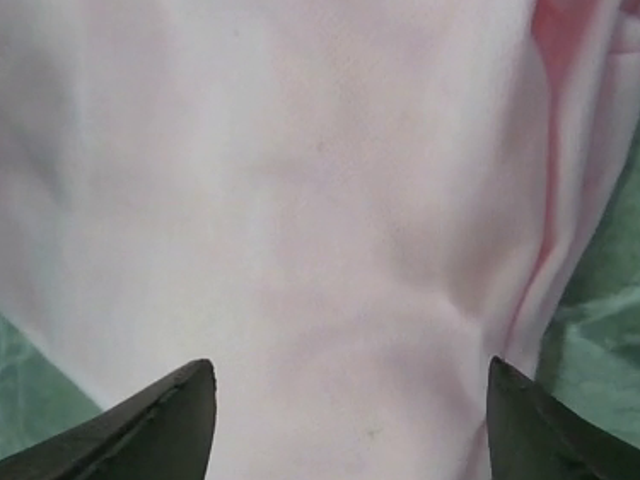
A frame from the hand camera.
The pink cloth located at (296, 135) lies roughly 64 mm from the fingertips.
